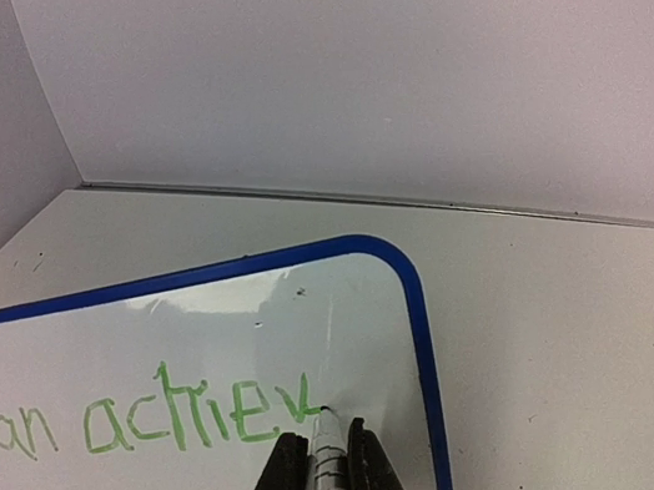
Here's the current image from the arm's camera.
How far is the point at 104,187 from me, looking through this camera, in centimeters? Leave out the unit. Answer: 71.9
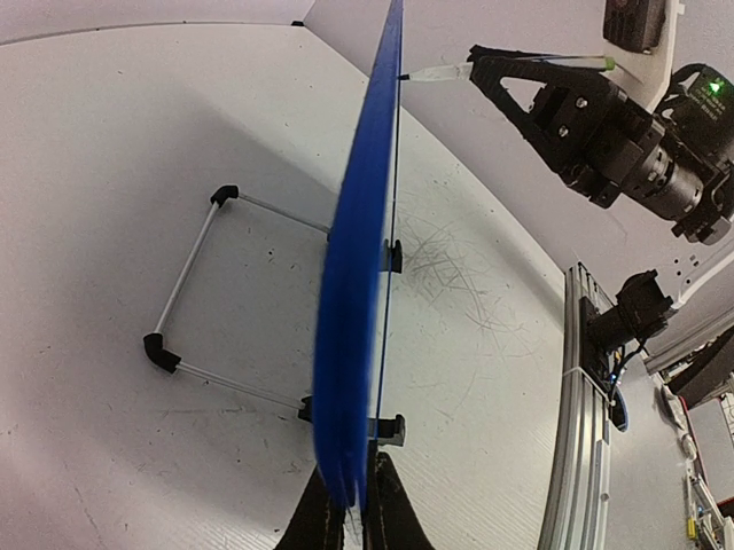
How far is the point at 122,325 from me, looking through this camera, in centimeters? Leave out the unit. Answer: 19.7
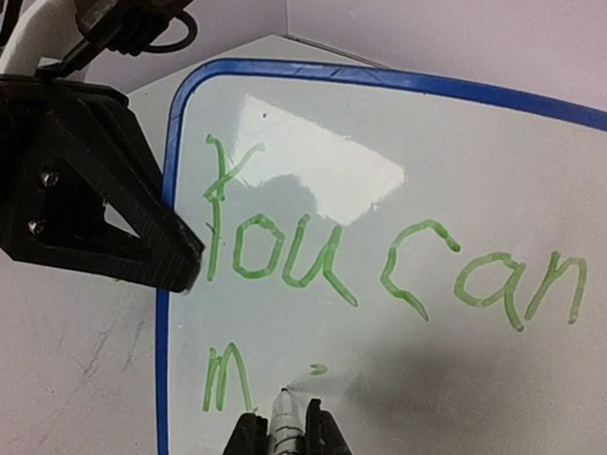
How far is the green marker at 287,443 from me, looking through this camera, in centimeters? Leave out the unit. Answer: 7.9
